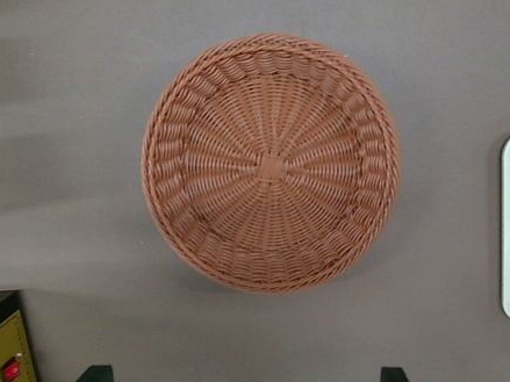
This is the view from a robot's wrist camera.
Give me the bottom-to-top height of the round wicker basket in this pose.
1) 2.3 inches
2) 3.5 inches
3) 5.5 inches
1)
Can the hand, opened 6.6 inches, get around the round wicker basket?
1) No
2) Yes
1)
